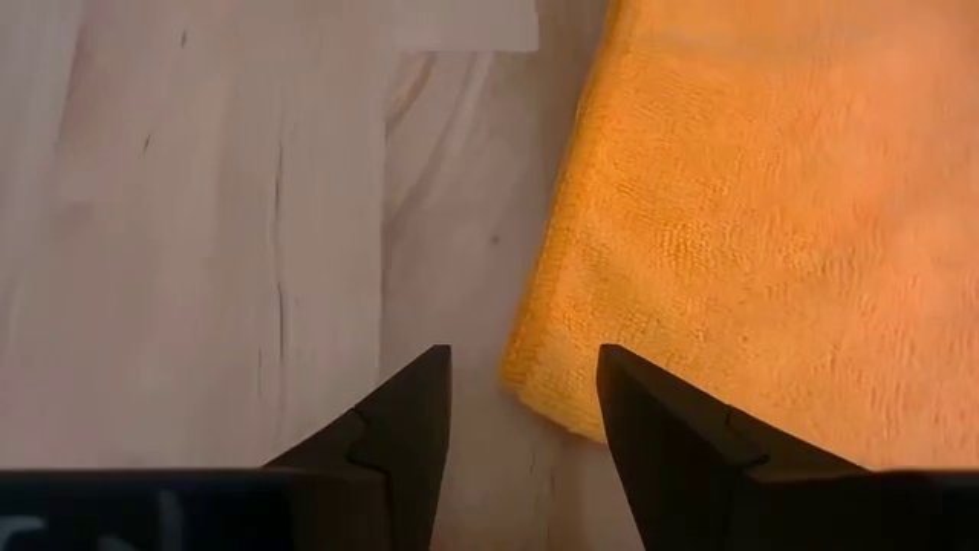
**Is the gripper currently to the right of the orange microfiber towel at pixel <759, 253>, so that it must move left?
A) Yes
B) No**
B

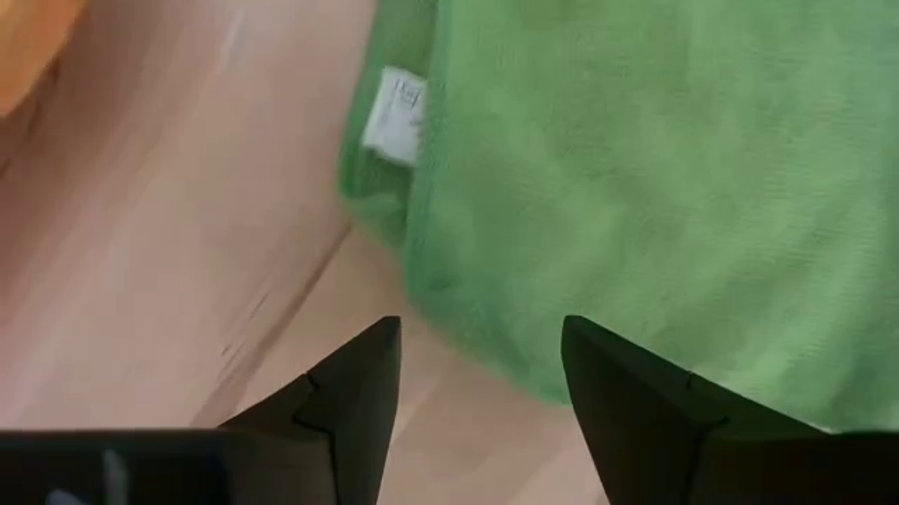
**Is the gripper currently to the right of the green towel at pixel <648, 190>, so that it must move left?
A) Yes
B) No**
B

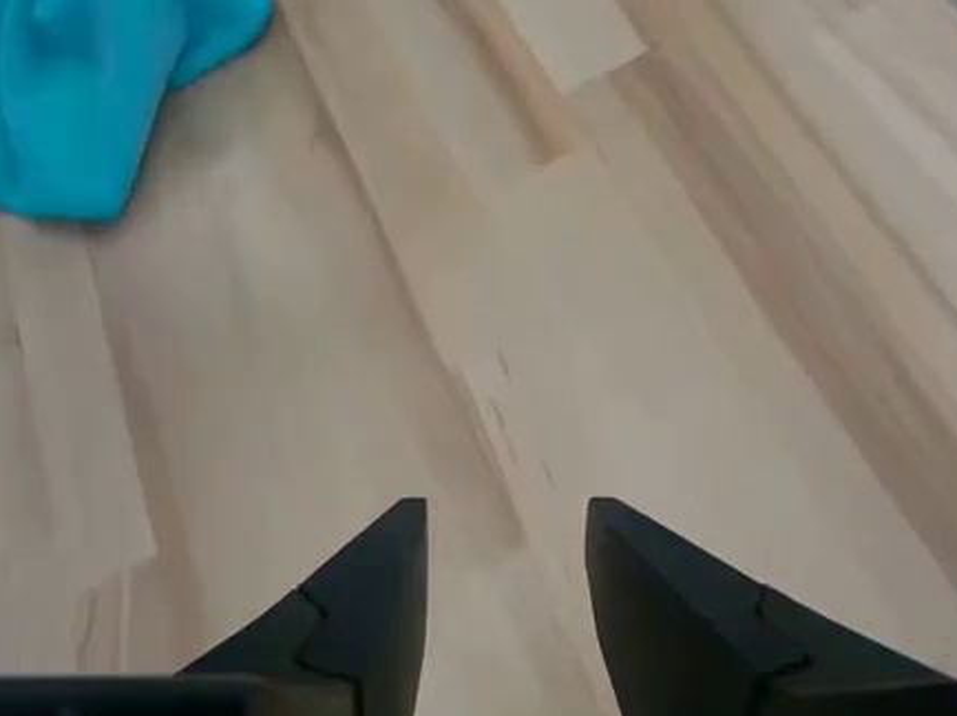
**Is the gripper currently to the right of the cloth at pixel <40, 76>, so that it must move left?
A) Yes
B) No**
A

